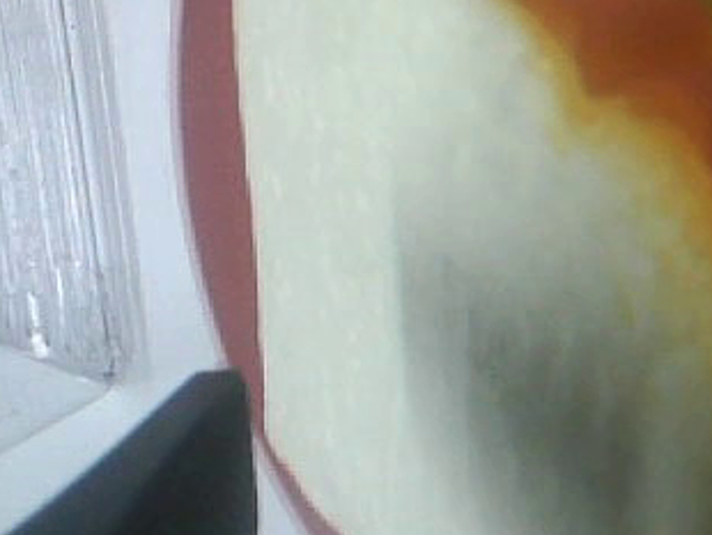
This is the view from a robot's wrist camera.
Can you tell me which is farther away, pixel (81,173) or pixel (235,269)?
Pixel (81,173).
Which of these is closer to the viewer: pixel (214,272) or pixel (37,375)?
Pixel (214,272) is closer to the camera.
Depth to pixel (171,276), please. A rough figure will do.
Maybe 304 mm.
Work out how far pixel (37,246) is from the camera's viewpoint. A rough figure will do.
The depth is 343 mm.
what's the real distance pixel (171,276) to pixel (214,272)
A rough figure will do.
Somewhere around 76 mm.
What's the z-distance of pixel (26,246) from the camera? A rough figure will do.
The depth is 347 mm.
